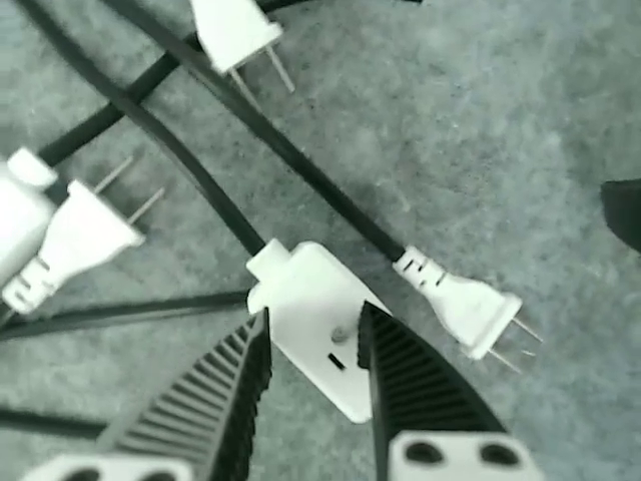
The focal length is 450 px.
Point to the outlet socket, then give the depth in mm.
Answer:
(305, 300), 121 mm

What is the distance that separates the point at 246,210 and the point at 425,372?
0.074 meters

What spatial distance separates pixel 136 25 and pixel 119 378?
10.6 centimetres

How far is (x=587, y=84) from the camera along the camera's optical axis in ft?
0.506

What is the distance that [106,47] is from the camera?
13.5 centimetres

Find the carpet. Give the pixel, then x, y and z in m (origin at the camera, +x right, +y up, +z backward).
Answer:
[501, 151], at (0.061, 0.029, -0.151)

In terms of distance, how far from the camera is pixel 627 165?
0.157 m

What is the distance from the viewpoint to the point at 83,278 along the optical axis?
0.446ft

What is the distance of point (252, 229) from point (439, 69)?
80mm

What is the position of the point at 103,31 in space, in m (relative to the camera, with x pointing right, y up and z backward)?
(-0.064, 0.062, -0.135)

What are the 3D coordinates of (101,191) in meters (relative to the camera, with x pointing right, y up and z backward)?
(-0.065, 0.014, -0.136)

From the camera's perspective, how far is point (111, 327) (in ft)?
0.452

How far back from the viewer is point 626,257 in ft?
0.520

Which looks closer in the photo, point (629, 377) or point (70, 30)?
point (70, 30)

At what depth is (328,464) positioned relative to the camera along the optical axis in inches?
5.82

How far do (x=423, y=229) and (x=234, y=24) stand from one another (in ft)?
0.277

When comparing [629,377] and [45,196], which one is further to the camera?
[629,377]

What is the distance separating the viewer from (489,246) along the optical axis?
152mm
